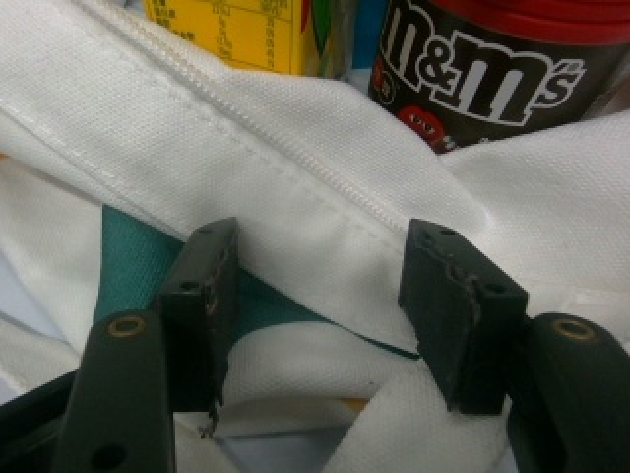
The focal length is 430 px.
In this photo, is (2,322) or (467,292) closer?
(467,292)

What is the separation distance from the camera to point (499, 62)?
0.098 metres

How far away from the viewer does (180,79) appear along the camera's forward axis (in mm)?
89

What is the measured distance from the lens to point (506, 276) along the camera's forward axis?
0.232 feet

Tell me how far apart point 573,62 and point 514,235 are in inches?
1.56

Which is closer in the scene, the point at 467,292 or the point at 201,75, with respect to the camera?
the point at 467,292

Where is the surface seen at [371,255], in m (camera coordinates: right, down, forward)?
(0.012, 0.004, 0.096)

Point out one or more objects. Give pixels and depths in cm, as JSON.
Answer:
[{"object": "yellow VLT carton", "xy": [227, 30], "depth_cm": 9.8}, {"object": "white tote bag", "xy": [306, 168], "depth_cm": 10.0}]

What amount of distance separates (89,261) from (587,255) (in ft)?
0.403

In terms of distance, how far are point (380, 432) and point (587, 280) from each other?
5.7cm

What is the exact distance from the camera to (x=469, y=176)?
11.5 cm

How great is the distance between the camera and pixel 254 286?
100 millimetres

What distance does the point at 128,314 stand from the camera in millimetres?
66

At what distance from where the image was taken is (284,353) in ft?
0.287

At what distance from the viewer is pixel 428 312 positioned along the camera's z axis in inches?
3.20

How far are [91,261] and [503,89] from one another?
0.367ft

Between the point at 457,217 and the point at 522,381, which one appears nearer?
the point at 522,381

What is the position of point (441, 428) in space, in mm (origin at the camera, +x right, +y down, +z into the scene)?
(21, 32, 72)
